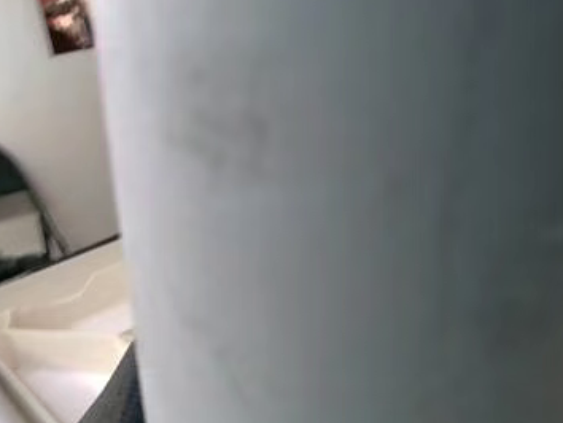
Point 520,309 has a depth from the camera of 5.0 cm.
From the viewpoint of this photo, point 455,291 is 4.9 cm away.
The camera's distance to point 290,155 comes out to 4.8 cm.
The estimated depth of point 489,54 from the camera is 4.3 cm.
The distance between the lens and point 256,333 is 5.4 cm.
From the viewpoint of this photo, point 514,16 is 4.2 cm away.
The range from the camera to point 509,380 is 5.2 cm.
The 3D distance between point 520,309 and point 514,16 comes to 2.2 cm.
